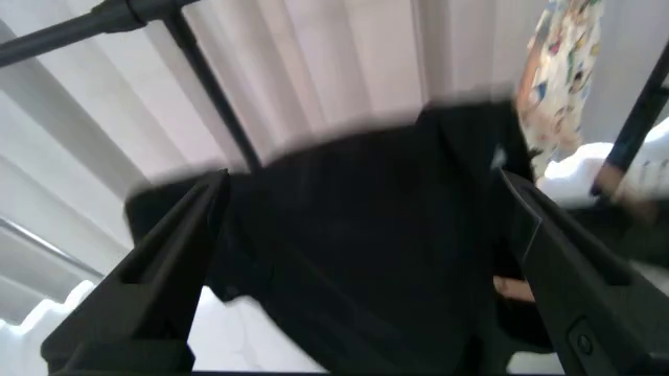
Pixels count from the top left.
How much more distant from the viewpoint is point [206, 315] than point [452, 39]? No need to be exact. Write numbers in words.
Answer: Thirty-six centimetres
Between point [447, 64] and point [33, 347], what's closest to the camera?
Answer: Point [447, 64]
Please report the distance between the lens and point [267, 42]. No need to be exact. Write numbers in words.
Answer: Eighty-eight centimetres
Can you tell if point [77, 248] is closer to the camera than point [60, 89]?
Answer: Nope
